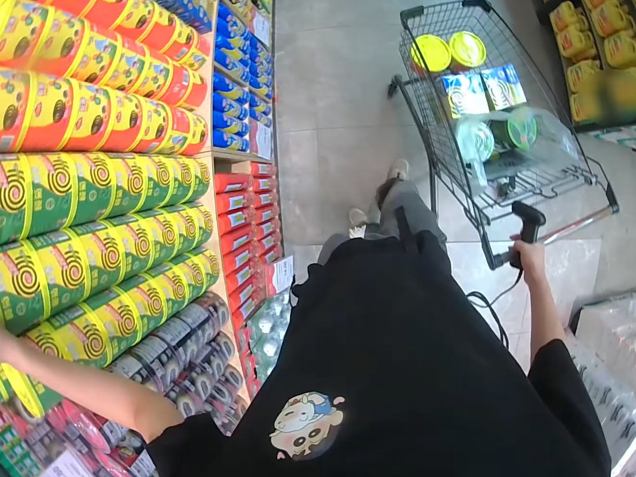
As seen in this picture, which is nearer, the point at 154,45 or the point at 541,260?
the point at 541,260

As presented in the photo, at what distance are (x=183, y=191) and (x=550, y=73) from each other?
2035mm

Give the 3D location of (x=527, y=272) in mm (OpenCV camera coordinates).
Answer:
(449, 71, 517)

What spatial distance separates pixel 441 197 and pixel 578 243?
1069mm

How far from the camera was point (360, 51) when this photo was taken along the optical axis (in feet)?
4.47

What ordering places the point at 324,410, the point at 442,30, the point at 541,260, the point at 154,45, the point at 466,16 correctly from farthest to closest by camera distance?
the point at 442,30 → the point at 466,16 → the point at 154,45 → the point at 541,260 → the point at 324,410

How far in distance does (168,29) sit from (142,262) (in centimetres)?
61.1

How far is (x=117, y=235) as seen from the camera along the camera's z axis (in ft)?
1.63

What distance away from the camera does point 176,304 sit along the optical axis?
2.224ft

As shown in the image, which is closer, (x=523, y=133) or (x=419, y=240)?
(x=419, y=240)

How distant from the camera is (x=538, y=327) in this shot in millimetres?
424

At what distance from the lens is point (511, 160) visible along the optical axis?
2.622ft

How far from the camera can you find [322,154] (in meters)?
1.57

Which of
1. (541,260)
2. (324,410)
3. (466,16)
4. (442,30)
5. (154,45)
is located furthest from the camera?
(442,30)

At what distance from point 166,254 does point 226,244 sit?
268mm

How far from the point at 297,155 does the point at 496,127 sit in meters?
1.06

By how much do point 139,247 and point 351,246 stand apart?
1.520ft

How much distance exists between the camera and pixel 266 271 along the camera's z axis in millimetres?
1285

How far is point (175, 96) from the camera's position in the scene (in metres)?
0.69

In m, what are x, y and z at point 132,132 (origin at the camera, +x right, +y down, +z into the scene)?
(-0.402, -0.229, 0.518)

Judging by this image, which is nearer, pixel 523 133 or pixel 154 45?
pixel 154 45

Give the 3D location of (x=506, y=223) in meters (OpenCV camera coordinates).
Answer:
(0.463, -0.038, 0.625)

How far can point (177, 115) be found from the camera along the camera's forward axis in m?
0.67
